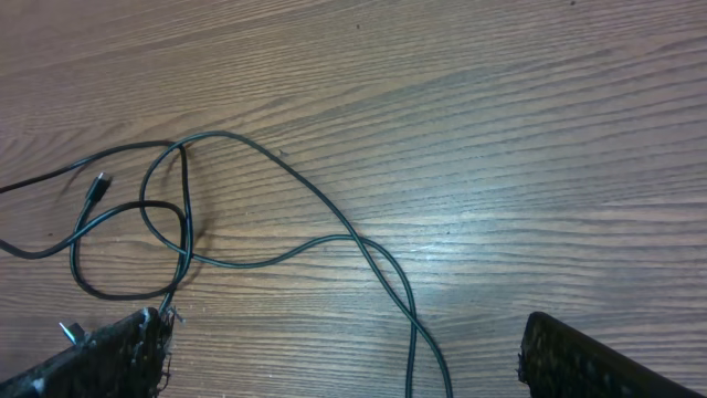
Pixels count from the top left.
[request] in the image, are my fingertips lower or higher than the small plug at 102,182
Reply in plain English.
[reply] In the image, the fingertips appear lower than the small plug at 102,182.
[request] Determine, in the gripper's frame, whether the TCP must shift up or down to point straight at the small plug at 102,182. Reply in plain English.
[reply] You'd move down.
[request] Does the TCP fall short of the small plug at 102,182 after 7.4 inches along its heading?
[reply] Yes
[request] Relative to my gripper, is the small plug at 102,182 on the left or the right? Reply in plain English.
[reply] My answer: left.
